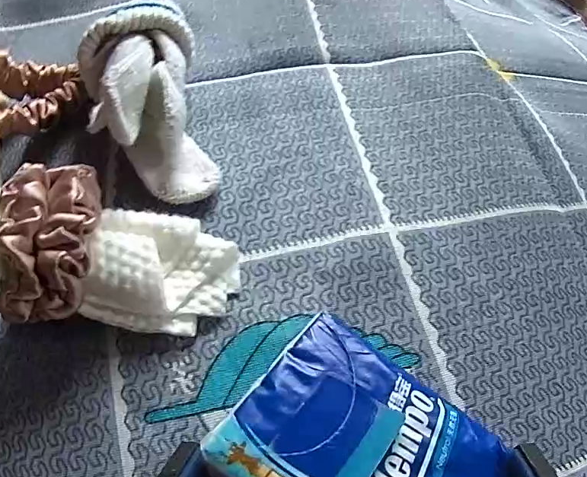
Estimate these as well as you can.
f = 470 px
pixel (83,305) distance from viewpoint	14 cm.
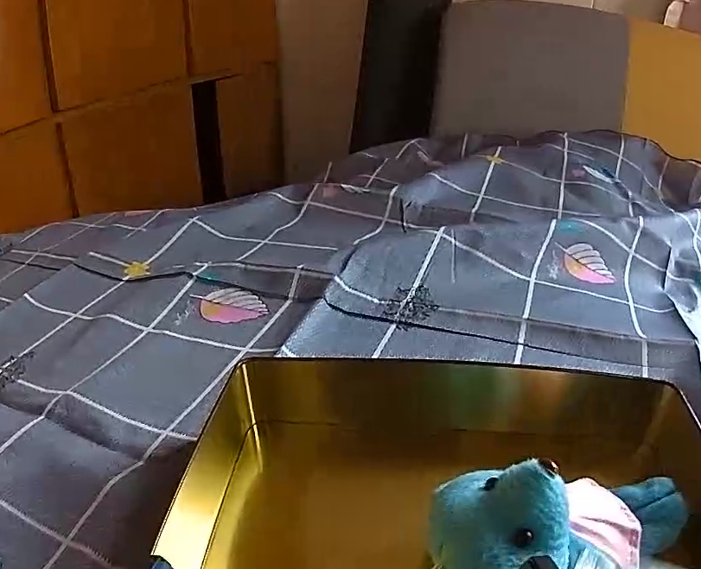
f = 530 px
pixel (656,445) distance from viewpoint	29 cm.
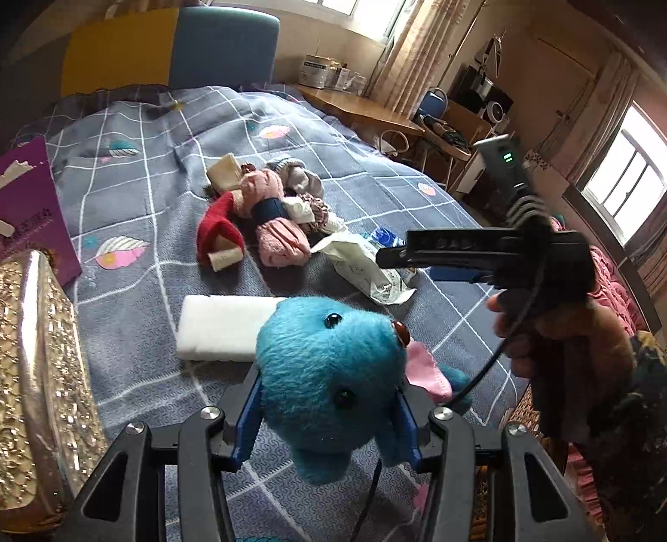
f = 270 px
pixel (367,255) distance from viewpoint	27 cm.
